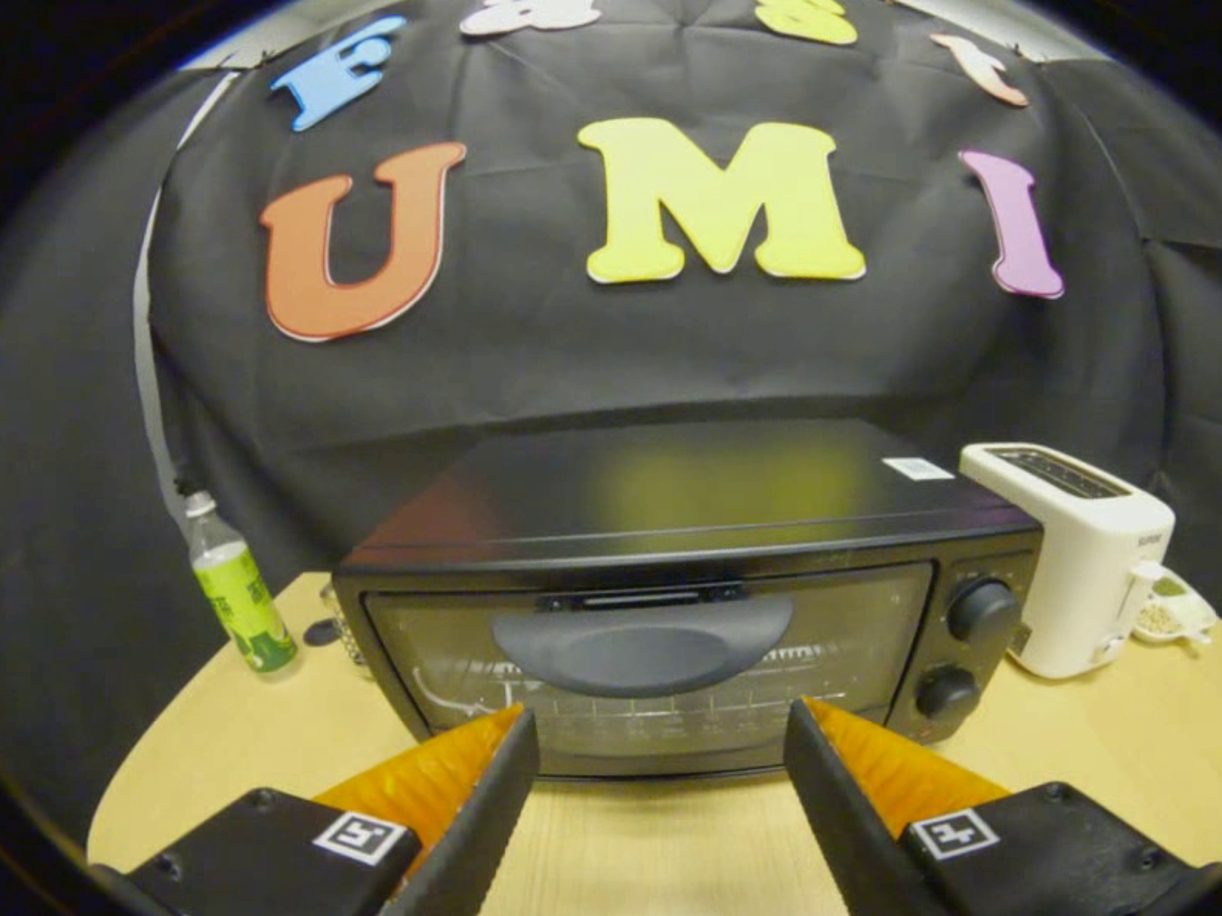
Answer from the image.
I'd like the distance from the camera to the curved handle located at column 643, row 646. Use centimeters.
17.3 centimeters
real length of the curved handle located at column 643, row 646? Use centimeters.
9.6 centimeters
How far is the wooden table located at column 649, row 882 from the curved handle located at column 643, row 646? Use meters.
0.176 meters
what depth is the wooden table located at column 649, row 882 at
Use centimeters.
21.0 centimeters
